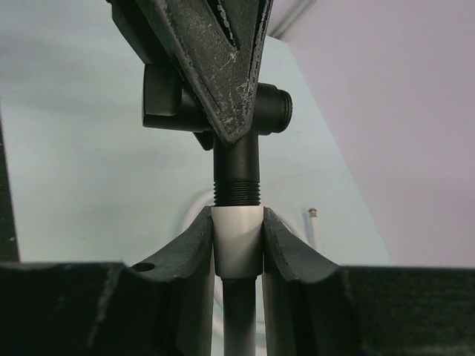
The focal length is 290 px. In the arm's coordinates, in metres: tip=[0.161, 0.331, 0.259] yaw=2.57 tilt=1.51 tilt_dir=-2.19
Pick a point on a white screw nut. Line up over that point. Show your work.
White screw nut: at (237, 240)
Spot straight below the gripper: (112, 298)
Offset right in the image ~ -0.011 m, after correcting for the viewing angle (in raw pixels, the point is right of the landing spot)
Offset up in the image ~ -0.024 m, after correcting for the viewing angle (in raw pixels, the point is above the landing spot)
Image right, in the arm's axes = (cos(yaw), sin(yaw)) = (cos(2.57), sin(2.57)) = (-0.841, 0.541)
Image up, in the arm's axes = (-sin(yaw), cos(yaw)) = (-0.541, -0.841)
Move = offset right * image right + offset up * image up = -0.011 * (-0.841, 0.541) + (-0.024) * (-0.541, -0.841) = (0.022, 0.014) m
New position = tip + move = (0.161, 0.331) + (0.022, 0.014) = (0.183, 0.345) m
Length of the move = sqrt(0.022**2 + 0.014**2) = 0.026 m
Lined up to begin with (within 0.02 m)? 0.026 >= 0.02, so no
